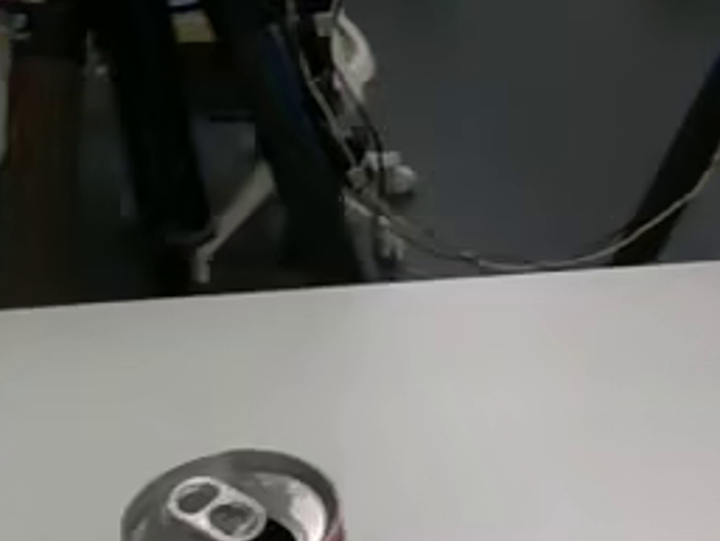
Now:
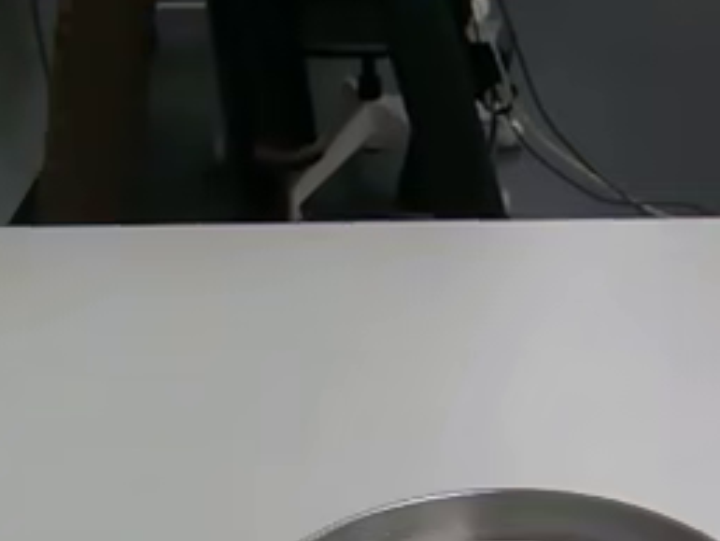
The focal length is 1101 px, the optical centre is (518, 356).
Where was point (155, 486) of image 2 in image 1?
[112, 471]
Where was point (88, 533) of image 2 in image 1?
[73, 500]
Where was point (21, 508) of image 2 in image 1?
[29, 489]
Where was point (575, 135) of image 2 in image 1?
[464, 180]
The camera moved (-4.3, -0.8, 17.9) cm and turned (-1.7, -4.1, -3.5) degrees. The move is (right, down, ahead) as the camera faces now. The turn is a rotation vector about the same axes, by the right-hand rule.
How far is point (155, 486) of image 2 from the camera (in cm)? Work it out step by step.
In image 1: (112, 471)
Lens distortion: small
Without the rotation = (112, 471) rotated by (1.7, 4.1, 3.5) degrees = (195, 414)
Shift in y = 414 - 486 = -72 px
Pixels from centre = 414 - 356 = 58 px
Depth = (focal length × move down - pixels from centre × move ahead) / shift = (1101 × (-0.8) - 58 × 17.9) / (-72) = (-880.8 - 1038.2) / (-72) = -1919 / (-72) = 26.7 cm
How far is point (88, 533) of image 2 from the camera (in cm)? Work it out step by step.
In image 1: (73, 500)
Lens distortion: small
Without the rotation = (73, 500) rotated by (1.7, 4.1, 3.5) degrees = (157, 439)
Shift in y = 439 - 533 = -94 px
Pixels from centre = 439 - 356 = 83 px
Depth = (focal length × move down - pixels from centre × move ahead) / shift = (1101 × (-0.8) - 83 × 17.9) / (-94) = (-880.8 - 1485.7) / (-94) = -2366.5 / (-94) = 25.2 cm
